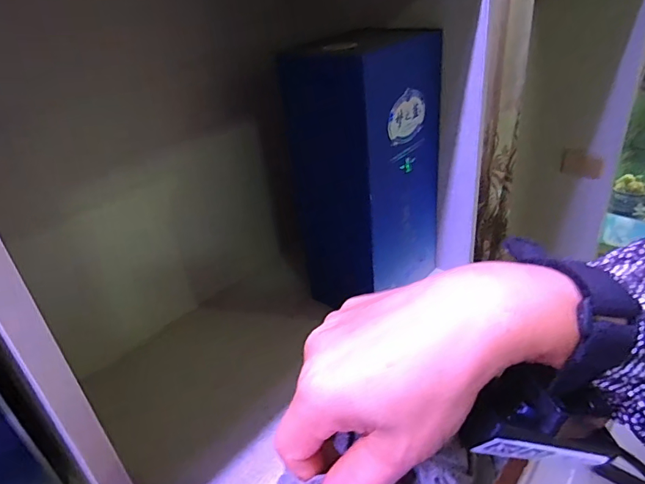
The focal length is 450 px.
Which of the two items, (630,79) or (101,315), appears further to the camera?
(630,79)

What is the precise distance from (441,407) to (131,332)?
19.61 inches

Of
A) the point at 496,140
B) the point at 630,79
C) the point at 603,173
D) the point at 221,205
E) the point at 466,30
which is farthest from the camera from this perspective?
the point at 496,140

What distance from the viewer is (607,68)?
121.5 centimetres

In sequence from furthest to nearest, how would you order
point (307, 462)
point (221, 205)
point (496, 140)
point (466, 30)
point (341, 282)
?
point (496, 140)
point (221, 205)
point (341, 282)
point (466, 30)
point (307, 462)

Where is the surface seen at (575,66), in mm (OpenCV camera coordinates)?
(705, -489, 1267)

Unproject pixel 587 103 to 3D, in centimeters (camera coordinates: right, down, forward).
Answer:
(74.8, -39.0, 128.2)

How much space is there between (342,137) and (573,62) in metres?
1.08

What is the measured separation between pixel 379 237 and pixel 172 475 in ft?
1.30

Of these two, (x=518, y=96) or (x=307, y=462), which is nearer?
(x=307, y=462)

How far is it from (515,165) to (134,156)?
1318mm

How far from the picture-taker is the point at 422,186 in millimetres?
596

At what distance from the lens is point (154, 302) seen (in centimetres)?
60.3

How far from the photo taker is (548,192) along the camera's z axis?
1495mm

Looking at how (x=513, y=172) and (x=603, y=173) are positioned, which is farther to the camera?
(x=513, y=172)

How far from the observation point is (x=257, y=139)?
664 mm

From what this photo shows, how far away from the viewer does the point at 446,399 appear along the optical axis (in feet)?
0.59

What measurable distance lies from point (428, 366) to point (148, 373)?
0.50 meters

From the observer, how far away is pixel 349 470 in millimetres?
204

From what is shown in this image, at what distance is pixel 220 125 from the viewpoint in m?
0.62

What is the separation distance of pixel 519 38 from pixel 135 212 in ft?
4.11

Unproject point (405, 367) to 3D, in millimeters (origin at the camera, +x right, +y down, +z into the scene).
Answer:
(34, 51, 183)

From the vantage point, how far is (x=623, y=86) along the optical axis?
1184 mm
